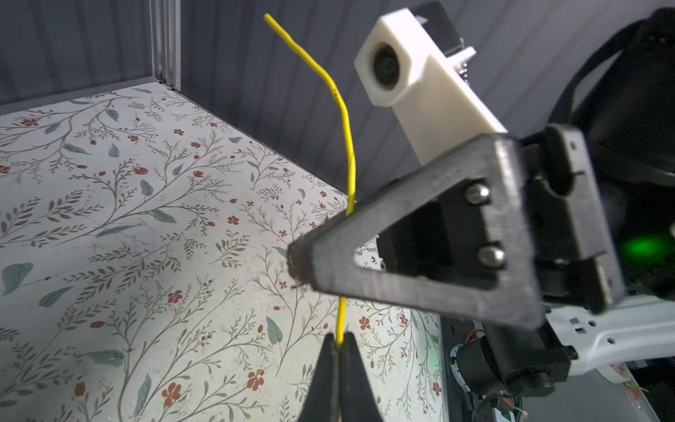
- Using depth, how far is pixel (121, 73) from pixel (253, 319), in m? Roughly is fine.
= 0.55
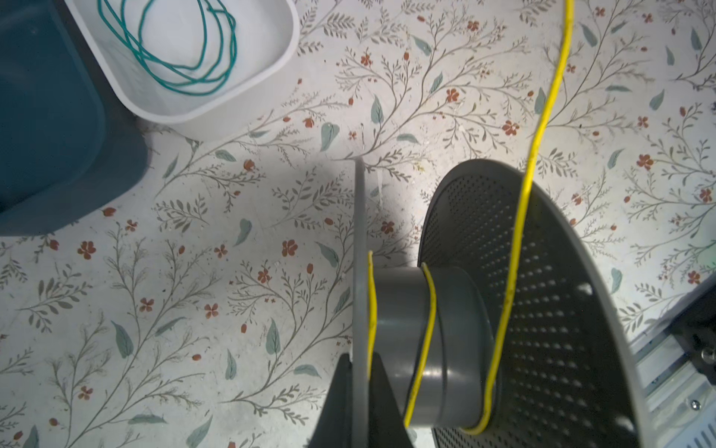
- Using depth, how far is pixel (413, 37) from pixel (92, 325), in m? Roughly is fine.
= 0.44
